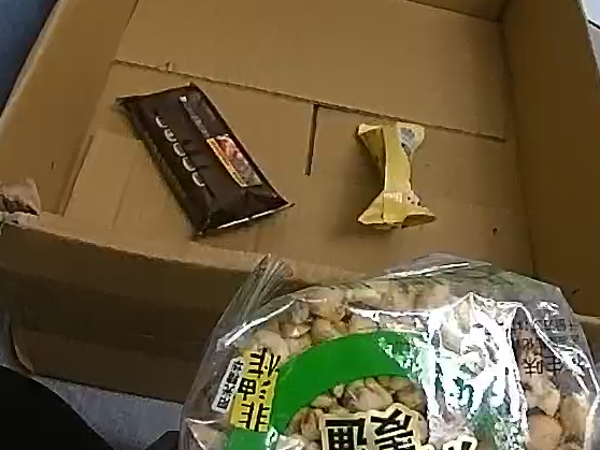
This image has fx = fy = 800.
If the photo were flipped horizontally, which side would the dark brown bar be on, right or left?
Right.
Which direction, left or right, should a viewer glance to move from the yellow wrapped candy at 391,173 over to the dark brown bar in this picture?
Left.
Which side should I shove the yellow wrapped candy at 391,173 from, left or right, so it slides out of the frame across the closer side edge?
Left.
